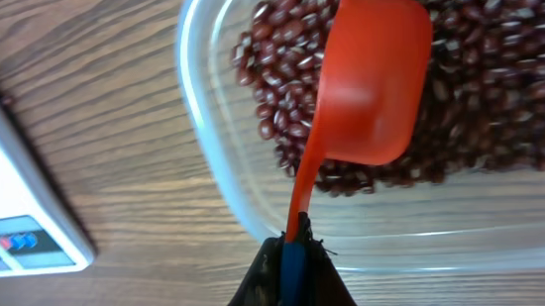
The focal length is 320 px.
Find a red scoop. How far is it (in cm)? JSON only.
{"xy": [380, 36], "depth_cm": 9.4}
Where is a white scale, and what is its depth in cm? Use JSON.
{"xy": [39, 245], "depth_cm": 24.7}
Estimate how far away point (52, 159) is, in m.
0.233
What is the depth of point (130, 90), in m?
0.196
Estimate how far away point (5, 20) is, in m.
0.195
